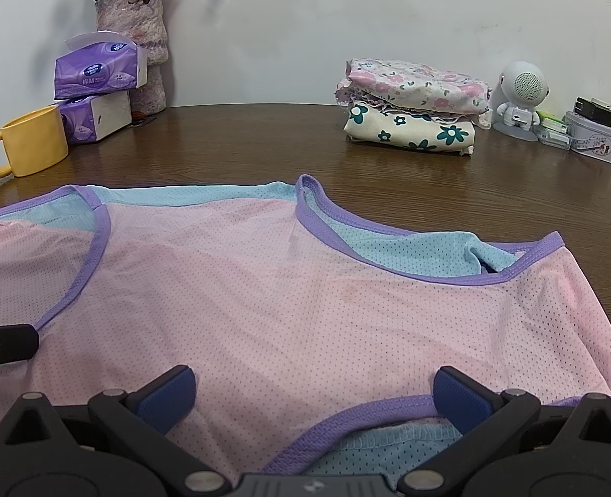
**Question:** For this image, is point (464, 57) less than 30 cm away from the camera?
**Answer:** No.

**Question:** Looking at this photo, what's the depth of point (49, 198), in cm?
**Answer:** 31.9

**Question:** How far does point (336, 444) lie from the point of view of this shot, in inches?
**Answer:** 4.9

